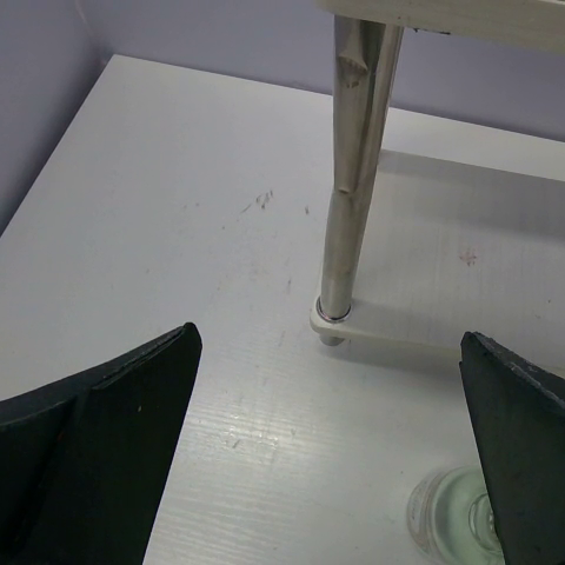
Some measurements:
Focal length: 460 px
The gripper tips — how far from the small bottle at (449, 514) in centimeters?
19 cm
